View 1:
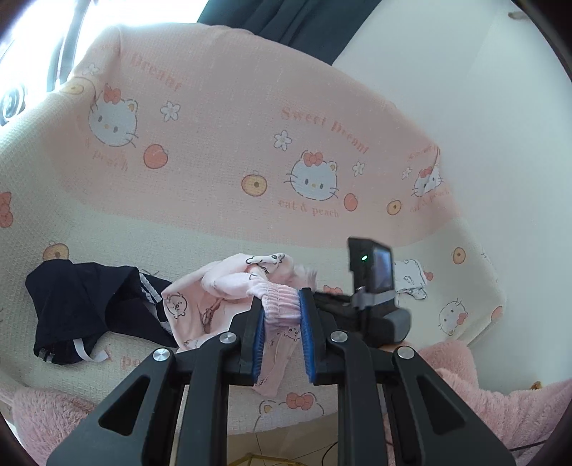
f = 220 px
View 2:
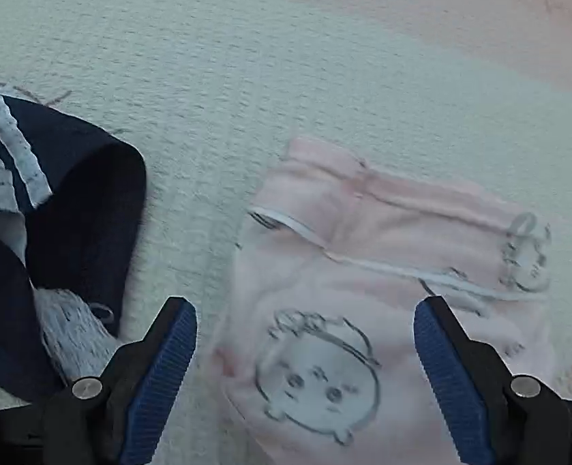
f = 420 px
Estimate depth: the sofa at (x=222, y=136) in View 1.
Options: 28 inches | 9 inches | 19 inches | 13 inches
19 inches
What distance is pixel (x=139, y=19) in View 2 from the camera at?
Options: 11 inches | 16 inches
11 inches
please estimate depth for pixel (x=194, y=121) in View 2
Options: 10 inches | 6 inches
10 inches
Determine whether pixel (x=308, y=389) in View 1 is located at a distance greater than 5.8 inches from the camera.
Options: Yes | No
Yes
